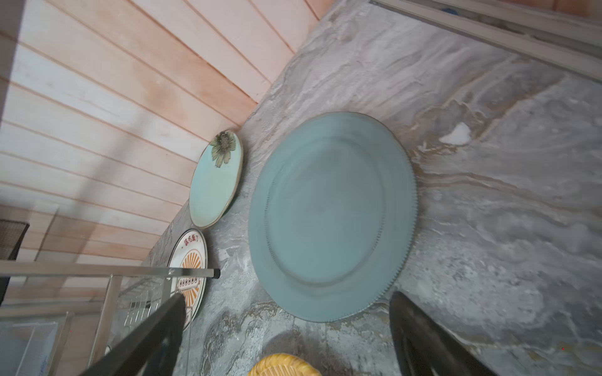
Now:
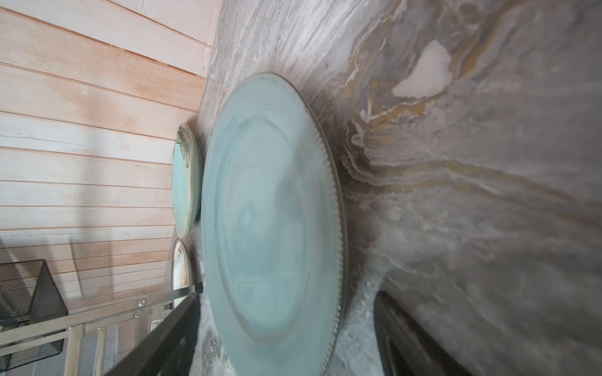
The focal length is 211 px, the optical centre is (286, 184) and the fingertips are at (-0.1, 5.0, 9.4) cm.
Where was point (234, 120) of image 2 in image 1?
[311, 136]
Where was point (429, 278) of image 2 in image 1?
[456, 225]
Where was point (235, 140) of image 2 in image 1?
[310, 149]
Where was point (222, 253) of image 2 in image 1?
[271, 233]
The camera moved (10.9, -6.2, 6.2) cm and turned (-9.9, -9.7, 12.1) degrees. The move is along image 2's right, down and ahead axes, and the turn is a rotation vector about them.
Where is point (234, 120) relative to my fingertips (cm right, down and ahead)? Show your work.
Match in image 1: (311, 136)
Lens distortion: small
With the camera's turn undone = (311, 136) rotated by (9.9, 9.7, -12.1) degrees = (335, 85)
Parallax in x = 335 − 234 = 101 px
Pixels from centre = 335 − 286 = 49 px
Depth = (focal length × move right − pixels from centre × move ahead) / parallax = (211 × 10.9 − 49 × 6.2) / 101 = (2299.9 − 303.8) / 101 = 1996.1 / 101 = 19.8 cm
Right of the camera ≈ -4.8 cm
Down from the camera ≈ -5.7 cm
From the fingertips = (right, down, depth) − fingertips = (-4.8, -5.7, 19.8) − (-0.1, 5.0, 9.4) = (-4.7, -10.7, 10.4) cm
Between the fingers? no
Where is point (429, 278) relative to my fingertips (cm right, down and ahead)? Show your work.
Match in image 1: (456, 225)
Lens distortion: small
With the camera's turn undone = (456, 225) rotated by (9.9, 9.7, -12.1) degrees = (526, 145)
Parallax in y = 145 − 278 = -133 px
Pixels from centre = 145 − 184 = -39 px
Depth = (focal length × move down − pixels from centre × move ahead) / parallax = (211 × (-6.2) − (-39) × 6.2) / (-133) = (-1308.2 − (-241.8)) / (-133) = -1066.4 / (-133) = 8.0 cm
Right of the camera ≈ 5.5 cm
Down from the camera ≈ 3.4 cm
From the fingertips = (right, down, depth) − fingertips = (5.5, 3.4, 8.0) − (-0.1, 5.0, 9.4) = (5.6, -1.6, -1.4) cm
Between the fingers? no
